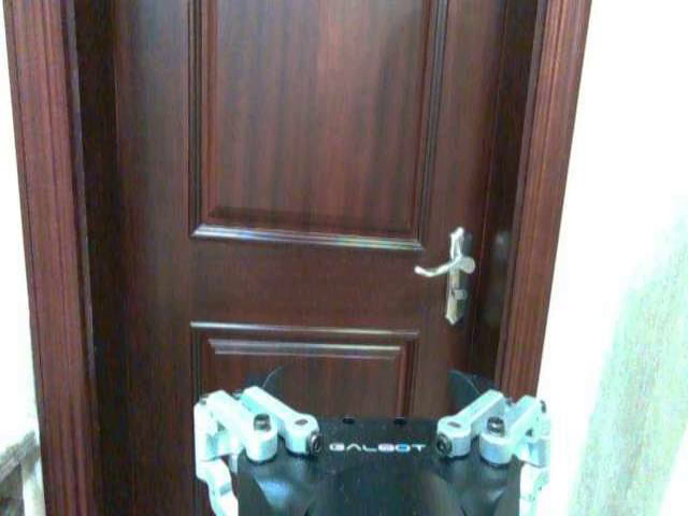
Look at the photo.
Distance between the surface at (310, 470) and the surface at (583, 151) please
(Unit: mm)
646 mm.
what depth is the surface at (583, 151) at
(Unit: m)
0.581 m.
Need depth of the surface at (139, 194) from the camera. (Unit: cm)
59.9 cm.
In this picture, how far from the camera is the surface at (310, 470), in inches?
4.7 in.
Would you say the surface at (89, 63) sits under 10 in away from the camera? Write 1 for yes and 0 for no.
0
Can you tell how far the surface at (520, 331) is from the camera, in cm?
58.9 cm.
